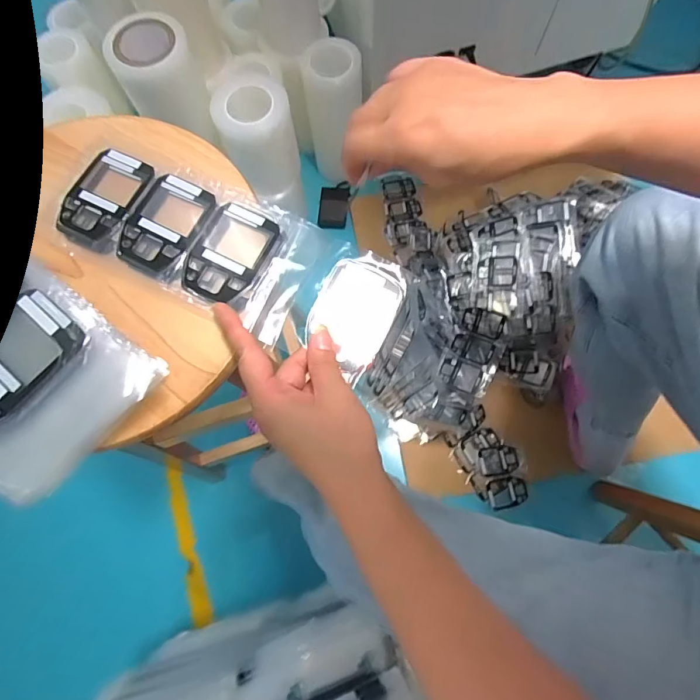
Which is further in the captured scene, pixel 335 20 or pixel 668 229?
pixel 335 20

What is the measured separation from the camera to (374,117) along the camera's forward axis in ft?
0.894

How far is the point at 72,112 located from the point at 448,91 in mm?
976

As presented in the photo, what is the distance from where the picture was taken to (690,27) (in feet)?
3.827

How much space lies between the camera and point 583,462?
31.99 inches

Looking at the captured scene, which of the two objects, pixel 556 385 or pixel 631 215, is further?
pixel 556 385

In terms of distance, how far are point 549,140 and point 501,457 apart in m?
0.707

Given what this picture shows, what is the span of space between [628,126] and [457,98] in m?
0.105

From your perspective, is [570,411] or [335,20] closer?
[570,411]

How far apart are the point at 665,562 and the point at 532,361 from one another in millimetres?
533

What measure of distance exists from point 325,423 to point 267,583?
0.613m

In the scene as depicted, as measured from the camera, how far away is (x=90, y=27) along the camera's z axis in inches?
33.68

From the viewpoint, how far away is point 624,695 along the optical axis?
0.952 ft

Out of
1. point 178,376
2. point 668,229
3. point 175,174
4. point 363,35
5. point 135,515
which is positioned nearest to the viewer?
point 178,376

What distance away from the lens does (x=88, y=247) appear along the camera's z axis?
1.084 feet

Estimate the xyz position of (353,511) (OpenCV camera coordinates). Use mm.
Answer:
(2, 92, 235)

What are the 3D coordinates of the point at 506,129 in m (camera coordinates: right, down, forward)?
(0.095, -0.134, 0.253)

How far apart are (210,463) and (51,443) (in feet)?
1.515

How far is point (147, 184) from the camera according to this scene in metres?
0.347

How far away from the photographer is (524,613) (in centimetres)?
32.7

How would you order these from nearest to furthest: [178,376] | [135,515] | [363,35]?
[178,376] < [363,35] < [135,515]

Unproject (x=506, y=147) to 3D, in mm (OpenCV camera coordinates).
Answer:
(96, -124, 255)

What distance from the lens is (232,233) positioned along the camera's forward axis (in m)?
0.329
